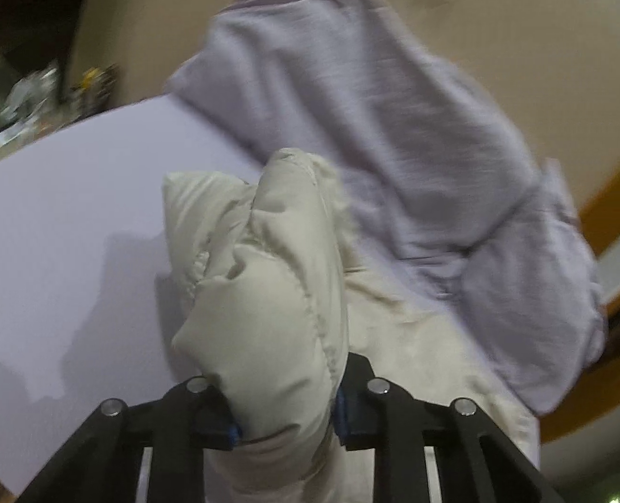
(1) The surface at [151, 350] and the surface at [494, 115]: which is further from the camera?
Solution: surface at [494, 115]
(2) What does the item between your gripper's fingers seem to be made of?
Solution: It seems to be made of soft, padded fabric with stitched seams.
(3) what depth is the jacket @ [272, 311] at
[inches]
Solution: 3.1
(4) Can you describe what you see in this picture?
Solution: Two black gripper fingers are pinching a puffy cream-coloured piece of fabric over a pale surface, with a crumpled light purple-grey garment lying behind it and some blurry clutter at the upper left.
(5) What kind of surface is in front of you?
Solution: A smooth, pale table-like surface with a curved edge.
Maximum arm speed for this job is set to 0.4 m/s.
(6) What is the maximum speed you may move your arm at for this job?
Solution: My maximum arm speed for this job is 0.4 m/s.
